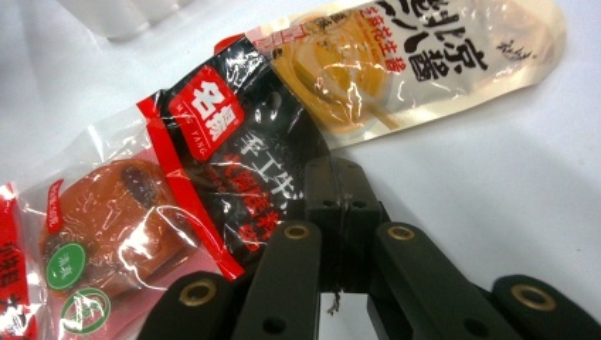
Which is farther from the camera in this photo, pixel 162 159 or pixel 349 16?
pixel 349 16

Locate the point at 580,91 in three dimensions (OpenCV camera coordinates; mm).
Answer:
(120, -34, 131)

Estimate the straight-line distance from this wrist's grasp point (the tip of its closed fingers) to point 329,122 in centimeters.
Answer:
3.8

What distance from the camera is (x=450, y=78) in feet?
0.439

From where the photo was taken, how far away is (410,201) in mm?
125

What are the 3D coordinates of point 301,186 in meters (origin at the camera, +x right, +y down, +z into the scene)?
(0.000, 0.005, 0.099)

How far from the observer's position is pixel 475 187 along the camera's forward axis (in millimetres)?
122

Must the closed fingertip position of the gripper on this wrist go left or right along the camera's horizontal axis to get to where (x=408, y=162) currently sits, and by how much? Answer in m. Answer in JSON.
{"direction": "right", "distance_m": 0.038}

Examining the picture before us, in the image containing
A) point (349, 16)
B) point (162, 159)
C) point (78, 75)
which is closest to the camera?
point (162, 159)

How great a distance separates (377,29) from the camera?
14.6cm

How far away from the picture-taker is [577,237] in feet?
0.353

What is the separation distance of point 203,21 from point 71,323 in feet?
0.601

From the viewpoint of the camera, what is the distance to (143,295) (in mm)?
113

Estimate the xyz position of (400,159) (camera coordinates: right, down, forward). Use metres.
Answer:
(0.044, -0.004, 0.134)

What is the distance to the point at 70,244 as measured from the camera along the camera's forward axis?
0.119 metres

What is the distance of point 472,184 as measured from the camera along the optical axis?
0.123 metres

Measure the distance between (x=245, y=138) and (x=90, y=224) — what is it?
0.070m

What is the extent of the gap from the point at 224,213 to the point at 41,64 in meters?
0.212

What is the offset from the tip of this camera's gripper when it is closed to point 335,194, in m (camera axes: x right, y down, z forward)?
(0.001, 0.000, -0.028)

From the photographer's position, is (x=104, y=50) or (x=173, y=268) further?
(x=104, y=50)

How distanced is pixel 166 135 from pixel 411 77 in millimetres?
112

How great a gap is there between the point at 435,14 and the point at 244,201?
0.129m

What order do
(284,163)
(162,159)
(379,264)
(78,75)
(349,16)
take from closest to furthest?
1. (379,264)
2. (284,163)
3. (162,159)
4. (349,16)
5. (78,75)

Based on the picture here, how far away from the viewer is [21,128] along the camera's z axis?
7.69 inches

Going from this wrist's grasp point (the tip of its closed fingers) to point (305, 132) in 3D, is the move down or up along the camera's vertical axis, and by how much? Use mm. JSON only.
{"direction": "up", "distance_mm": 20}

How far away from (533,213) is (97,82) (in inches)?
9.73

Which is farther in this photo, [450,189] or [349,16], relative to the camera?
[349,16]
